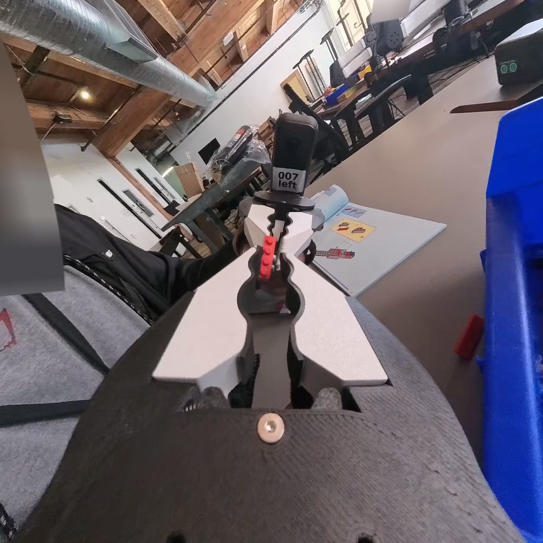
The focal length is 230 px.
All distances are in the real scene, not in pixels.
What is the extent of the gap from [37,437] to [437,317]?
0.354 metres

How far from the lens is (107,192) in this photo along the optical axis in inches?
182.74

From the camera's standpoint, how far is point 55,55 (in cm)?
266.7

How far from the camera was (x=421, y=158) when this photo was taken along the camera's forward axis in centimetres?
37.2

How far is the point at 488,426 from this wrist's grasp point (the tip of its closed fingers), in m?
0.133

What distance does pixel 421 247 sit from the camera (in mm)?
246

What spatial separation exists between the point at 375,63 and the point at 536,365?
1943 millimetres

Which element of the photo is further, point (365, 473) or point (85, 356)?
point (85, 356)

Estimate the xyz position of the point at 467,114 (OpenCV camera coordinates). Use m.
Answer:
(0.331, -0.266, 0.385)

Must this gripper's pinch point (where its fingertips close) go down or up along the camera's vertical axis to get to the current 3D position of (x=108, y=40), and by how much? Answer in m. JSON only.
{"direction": "up", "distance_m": 2.229}

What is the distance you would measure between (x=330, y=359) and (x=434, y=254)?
219 millimetres

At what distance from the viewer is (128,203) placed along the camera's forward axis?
196.43 inches

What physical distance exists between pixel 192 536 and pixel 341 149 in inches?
55.97

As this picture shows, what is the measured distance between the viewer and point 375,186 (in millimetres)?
404

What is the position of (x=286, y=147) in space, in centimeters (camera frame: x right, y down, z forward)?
(1.6, -13.6, 25.0)

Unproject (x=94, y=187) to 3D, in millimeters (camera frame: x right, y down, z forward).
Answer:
(-3423, -1623, 4409)

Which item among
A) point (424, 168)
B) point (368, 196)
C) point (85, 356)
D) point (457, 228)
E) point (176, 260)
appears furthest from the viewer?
point (176, 260)

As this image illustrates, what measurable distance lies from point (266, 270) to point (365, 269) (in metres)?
0.168

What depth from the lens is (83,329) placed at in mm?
266

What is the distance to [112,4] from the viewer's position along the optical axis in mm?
2224

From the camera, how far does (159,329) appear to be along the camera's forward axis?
0.257 feet

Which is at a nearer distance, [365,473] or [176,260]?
[365,473]

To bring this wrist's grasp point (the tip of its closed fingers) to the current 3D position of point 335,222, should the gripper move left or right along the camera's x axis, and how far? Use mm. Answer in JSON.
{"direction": "right", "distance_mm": 113}

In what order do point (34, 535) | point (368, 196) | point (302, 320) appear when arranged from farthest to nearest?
point (368, 196) > point (302, 320) > point (34, 535)

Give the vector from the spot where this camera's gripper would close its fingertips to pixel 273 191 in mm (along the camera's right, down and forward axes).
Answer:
(4, -86, 134)

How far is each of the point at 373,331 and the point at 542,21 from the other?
54.7cm

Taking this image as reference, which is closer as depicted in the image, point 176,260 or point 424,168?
point 424,168
